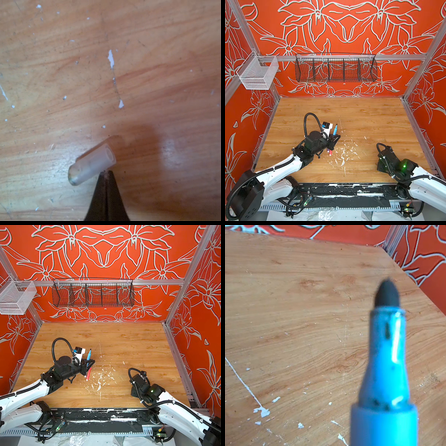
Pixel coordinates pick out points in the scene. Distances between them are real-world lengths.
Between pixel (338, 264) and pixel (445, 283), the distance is 13.9 inches.
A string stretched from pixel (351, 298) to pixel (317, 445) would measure 12.3 inches.
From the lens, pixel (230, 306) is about 14.8 inches away.
